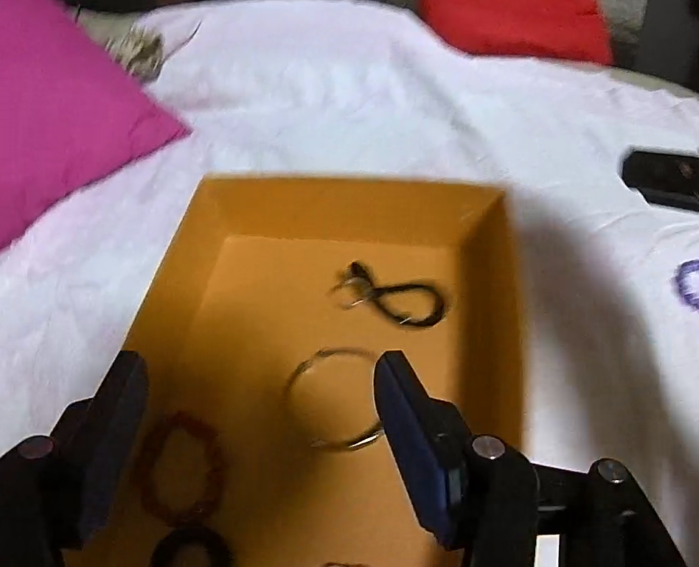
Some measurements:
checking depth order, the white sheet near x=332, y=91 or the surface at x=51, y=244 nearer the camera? The surface at x=51, y=244
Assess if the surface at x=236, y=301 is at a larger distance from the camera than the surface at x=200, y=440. Yes
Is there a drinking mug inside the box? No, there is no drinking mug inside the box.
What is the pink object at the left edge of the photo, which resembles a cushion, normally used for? Resting or leaning against comfortably
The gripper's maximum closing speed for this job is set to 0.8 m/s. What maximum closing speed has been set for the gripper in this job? The maximum closing speed has been set to 0.8 m/s.
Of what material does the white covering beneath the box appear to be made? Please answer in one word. Fabric
